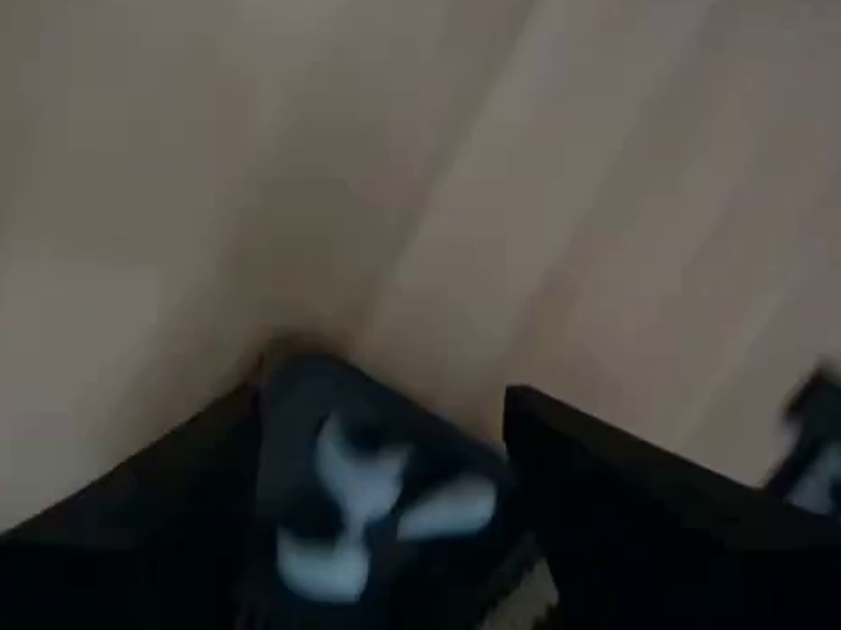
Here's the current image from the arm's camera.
Q1. How far across, left or right, is the dark tray located at [368, 467] from the jaws in centimetres? Reply in plain English.
A1. Probably 0.1 cm to the left.

Q2. To center the gripper's aim on the dark tray located at [368, 467], which vertical direction in the camera picture? Reply in plain English.
A2. The answer is down.

Q3. If the end effector travels 1.9 cm straight along where it's pointed, does it stop short of the dark tray located at [368, 467]?
A3. Yep

